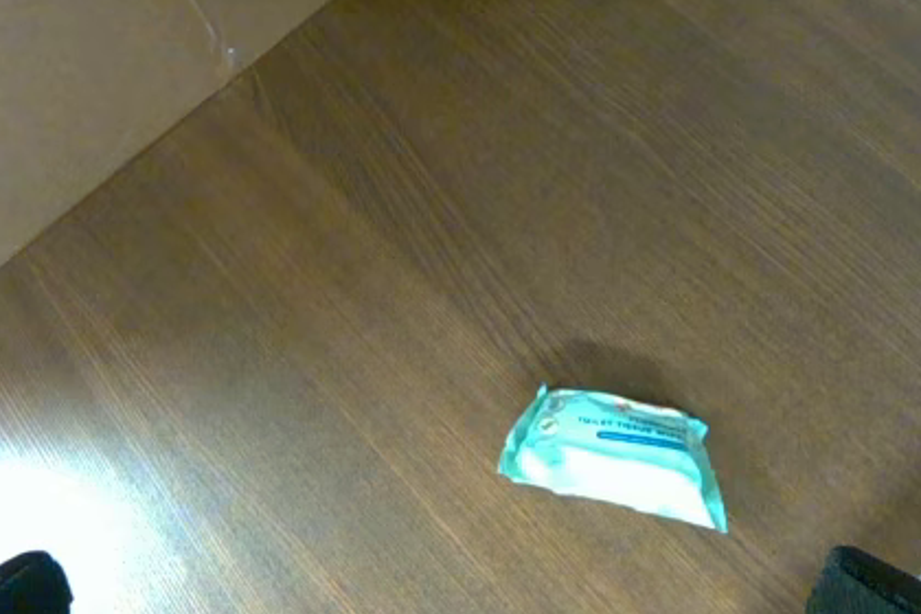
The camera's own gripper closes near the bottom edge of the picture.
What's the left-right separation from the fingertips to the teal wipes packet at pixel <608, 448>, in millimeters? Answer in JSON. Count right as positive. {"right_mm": 77}
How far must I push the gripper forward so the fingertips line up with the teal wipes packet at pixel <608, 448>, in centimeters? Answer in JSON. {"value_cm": 25.2}
